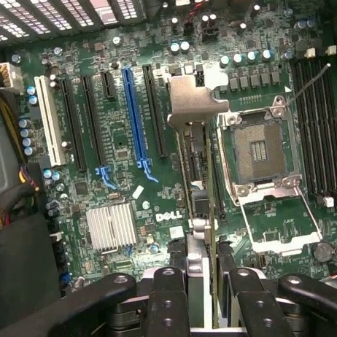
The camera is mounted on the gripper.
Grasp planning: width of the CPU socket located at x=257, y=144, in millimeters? 78 mm
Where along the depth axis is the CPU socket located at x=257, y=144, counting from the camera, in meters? 0.286 m
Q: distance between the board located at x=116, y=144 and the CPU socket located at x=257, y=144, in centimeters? 14.0 cm
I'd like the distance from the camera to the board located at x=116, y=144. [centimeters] 28.6 cm
